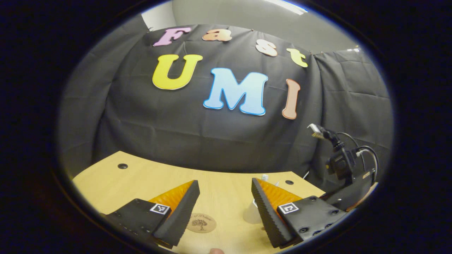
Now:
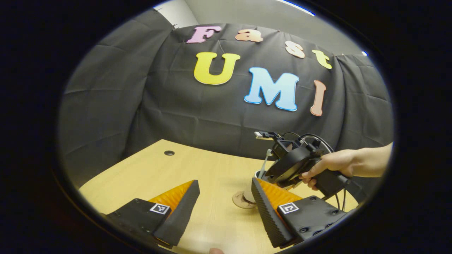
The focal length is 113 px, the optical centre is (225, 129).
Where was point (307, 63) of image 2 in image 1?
[279, 61]
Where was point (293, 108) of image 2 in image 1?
[261, 112]
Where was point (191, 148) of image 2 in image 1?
[147, 162]
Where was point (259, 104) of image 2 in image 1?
[221, 110]
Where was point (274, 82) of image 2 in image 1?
[238, 83]
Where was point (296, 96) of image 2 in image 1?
[264, 97]
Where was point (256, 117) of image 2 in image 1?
[218, 124]
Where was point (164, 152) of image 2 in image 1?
[118, 165]
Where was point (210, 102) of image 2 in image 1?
[166, 109]
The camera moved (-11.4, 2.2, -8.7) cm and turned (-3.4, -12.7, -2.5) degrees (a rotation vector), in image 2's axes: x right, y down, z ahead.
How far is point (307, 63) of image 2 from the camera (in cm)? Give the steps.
Same point in image 1: (279, 61)
Lens distortion: too large to triangulate
Depth ≈ 64.3 cm
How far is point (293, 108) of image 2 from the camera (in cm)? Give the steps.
Same point in image 1: (261, 112)
Lens distortion: too large to triangulate
Depth ≈ 71.8 cm
